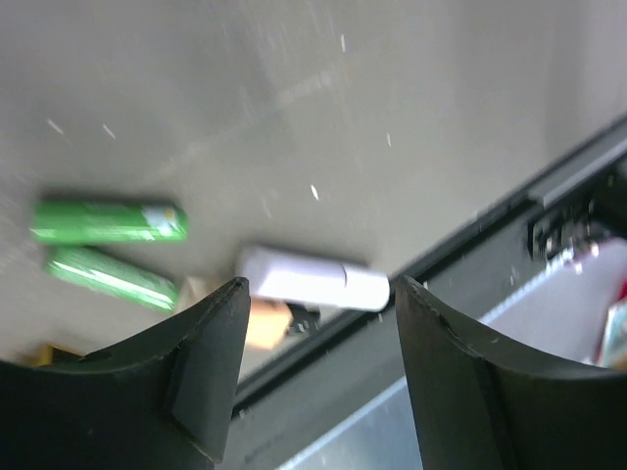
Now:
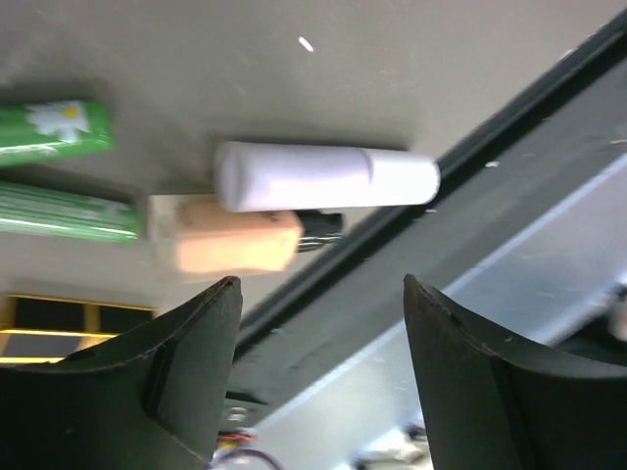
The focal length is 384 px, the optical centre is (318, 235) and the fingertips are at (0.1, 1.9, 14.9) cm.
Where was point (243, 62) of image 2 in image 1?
[275, 195]
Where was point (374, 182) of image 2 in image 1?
[347, 286]
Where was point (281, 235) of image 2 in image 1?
[277, 318]
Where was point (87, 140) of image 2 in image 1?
[173, 232]
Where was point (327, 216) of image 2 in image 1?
[309, 310]
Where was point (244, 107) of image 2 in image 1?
[268, 224]
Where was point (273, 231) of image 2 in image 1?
[273, 315]
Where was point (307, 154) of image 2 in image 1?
[305, 261]
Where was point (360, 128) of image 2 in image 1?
[338, 249]
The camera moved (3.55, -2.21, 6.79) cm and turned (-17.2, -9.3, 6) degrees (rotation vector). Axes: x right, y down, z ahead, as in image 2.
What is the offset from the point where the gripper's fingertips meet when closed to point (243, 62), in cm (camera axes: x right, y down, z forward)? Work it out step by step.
Match in image 1: (275, 195)
Lens distortion: small
Without the rotation = (275, 195) rotated by (17.2, 9.3, -6) degrees = (326, 73)
Parallax in x = 326 - 243 = 83 px
Pixels from centre = 326 - 318 = 8 px
Depth = (focal length * move right - pixels from centre * move ahead) / parallax = (384 * 3.55 - 8 * 6.79) / 83 = (1363.2 - 54.32) / 83 = 1308.88 / 83 = 15.8 cm
Right of the camera = (x - centre x) * depth / focal length = (243 - 318) * 15.8 / 384 = -3.1 cm
Down from the camera = (y - centre y) * depth / focal length = (62 - 235) * 15.8 / 384 = -7.1 cm
From the fingertips = (right, down, depth) - fingertips = (-3.1, -7.1, 15.8) - (0.1, 1.9, 14.9) = (-3.2, -9.0, 0.9) cm
Is that point where the fingertips would close? no
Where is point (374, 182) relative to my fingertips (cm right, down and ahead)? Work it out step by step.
Match in image 1: (347, 286)
Lens distortion: small
Without the rotation = (347, 286) rotated by (17.2, 9.3, -6) degrees = (411, 163)
Parallax in x = 411 - 374 = 37 px
Pixels from centre = 411 - 318 = 93 px
Depth = (focal length * move right - pixels from centre * move ahead) / parallax = (384 * 3.55 - 93 * 6.79) / 37 = (1363.2 - 631.47) / 37 = 731.73 / 37 = 19.8 cm
Right of the camera = (x - centre x) * depth / focal length = (374 - 318) * 19.8 / 384 = 2.9 cm
Down from the camera = (y - centre y) * depth / focal length = (182 - 235) * 19.8 / 384 = -2.7 cm
From the fingertips = (right, down, depth) - fingertips = (2.9, -2.7, 19.8) - (0.1, 1.9, 14.9) = (2.8, -4.6, 4.9) cm
Is that point where the fingertips would close? no
